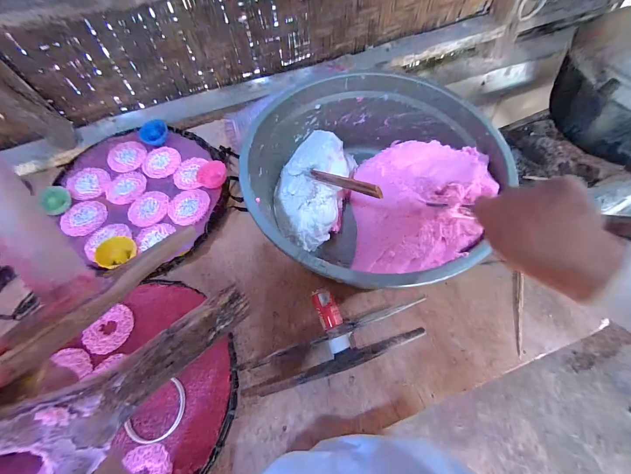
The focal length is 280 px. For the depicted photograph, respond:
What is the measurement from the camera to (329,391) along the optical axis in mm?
448

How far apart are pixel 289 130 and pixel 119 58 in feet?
1.751

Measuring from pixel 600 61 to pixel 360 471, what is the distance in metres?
1.016

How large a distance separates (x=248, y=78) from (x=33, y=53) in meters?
0.498

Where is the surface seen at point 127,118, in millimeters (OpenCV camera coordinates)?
(-539, -340, 806)

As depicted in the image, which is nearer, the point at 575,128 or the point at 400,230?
the point at 400,230

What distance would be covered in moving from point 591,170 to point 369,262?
799 millimetres

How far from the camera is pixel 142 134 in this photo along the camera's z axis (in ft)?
2.129

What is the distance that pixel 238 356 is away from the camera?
47.1 centimetres

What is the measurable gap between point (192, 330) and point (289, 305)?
34.8 centimetres

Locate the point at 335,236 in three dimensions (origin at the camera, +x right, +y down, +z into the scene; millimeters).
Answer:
(41, 0, 575)

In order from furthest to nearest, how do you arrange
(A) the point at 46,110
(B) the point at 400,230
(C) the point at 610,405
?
(C) the point at 610,405, (A) the point at 46,110, (B) the point at 400,230

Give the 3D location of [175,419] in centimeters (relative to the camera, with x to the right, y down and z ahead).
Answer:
(-21.1, 27.4, 42.3)

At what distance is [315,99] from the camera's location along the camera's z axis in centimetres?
54.6

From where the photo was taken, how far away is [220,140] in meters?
0.688

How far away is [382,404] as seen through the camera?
1.419 ft

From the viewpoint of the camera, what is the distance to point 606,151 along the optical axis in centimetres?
71.7

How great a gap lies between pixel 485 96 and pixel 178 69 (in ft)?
3.471

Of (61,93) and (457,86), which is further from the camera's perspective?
(457,86)

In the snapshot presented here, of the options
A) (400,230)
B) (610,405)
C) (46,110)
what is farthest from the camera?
(610,405)

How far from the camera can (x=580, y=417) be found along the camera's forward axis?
1.180 m

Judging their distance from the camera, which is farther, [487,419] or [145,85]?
[487,419]

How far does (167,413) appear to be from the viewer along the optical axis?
42.8 cm
